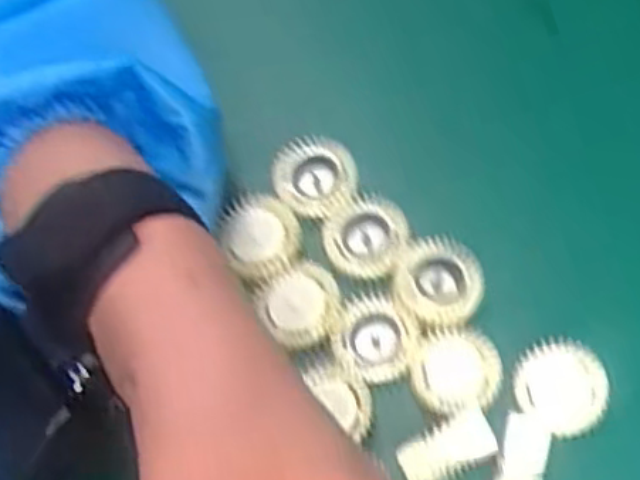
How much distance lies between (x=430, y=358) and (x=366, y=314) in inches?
1.12

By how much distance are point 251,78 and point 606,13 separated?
32.3 cm

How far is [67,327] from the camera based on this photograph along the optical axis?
0.268 m

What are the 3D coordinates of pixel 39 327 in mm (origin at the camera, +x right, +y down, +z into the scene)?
(-82, 26, 272)

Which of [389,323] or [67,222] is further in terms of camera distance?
[389,323]

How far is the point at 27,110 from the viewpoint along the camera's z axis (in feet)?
0.939

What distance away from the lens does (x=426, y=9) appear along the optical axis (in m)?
0.787

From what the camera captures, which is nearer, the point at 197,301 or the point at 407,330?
the point at 197,301

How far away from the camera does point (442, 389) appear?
31.5cm

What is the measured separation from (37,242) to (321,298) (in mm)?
111

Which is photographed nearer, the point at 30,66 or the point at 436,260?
the point at 30,66

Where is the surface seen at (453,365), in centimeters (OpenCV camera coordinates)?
(4.7, 4.5, 31.7)

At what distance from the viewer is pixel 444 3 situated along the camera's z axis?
78.1cm

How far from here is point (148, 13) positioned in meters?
0.309

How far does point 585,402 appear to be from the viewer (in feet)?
1.007

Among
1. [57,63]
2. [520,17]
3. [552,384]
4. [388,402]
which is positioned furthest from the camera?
[520,17]

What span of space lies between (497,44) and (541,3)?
58 mm

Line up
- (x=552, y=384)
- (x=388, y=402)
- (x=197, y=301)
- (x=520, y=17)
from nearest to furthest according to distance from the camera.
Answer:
(x=197, y=301) → (x=552, y=384) → (x=388, y=402) → (x=520, y=17)

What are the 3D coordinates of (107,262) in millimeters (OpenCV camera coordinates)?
(-60, 6, 259)

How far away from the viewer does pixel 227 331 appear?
0.776 feet

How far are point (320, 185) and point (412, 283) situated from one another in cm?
5.9

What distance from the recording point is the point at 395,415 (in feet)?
1.134

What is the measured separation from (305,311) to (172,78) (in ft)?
0.311
